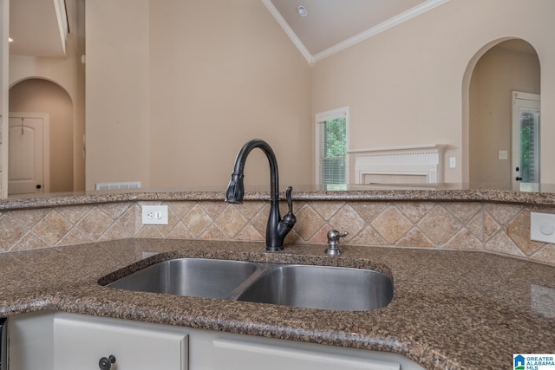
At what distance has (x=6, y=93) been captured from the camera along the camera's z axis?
6.53 feet

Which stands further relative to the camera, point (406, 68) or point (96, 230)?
point (406, 68)

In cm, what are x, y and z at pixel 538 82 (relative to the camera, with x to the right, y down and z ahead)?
(374, -146, 506)

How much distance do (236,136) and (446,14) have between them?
312 cm

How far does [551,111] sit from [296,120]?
3.55m

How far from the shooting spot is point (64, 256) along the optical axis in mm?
1119

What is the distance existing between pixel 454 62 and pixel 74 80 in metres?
4.91

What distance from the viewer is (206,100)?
16.9 feet

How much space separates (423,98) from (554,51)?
1314 millimetres

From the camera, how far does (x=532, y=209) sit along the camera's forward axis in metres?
0.99

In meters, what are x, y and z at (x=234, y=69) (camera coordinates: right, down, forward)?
(-0.66, -1.76, 5.42)

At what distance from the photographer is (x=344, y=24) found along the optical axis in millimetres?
5109

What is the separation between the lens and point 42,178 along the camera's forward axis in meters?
5.66

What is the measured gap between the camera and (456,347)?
53cm

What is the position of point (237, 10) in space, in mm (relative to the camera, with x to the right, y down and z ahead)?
(-624, -2696, 5477)

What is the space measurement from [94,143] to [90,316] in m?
3.73

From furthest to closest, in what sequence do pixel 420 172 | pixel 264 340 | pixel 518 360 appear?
pixel 420 172, pixel 264 340, pixel 518 360

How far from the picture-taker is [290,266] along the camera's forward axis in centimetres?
111

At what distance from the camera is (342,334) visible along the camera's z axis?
60 centimetres

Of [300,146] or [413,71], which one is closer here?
[413,71]

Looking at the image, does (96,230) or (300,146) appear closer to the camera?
(96,230)

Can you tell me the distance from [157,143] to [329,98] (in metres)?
2.85

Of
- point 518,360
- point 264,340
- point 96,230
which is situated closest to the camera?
point 518,360
